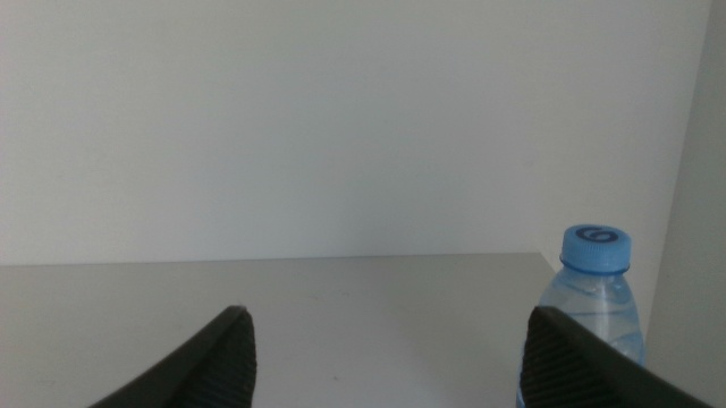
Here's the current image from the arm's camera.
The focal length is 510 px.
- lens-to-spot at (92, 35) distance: 514 millimetres.
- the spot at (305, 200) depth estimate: 581 millimetres.
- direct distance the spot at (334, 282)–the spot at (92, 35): 348 millimetres.
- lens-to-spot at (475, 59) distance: 523 millimetres.
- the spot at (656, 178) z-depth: 574 millimetres.
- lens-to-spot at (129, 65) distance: 524 millimetres.
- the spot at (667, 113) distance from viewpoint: 546 millimetres.
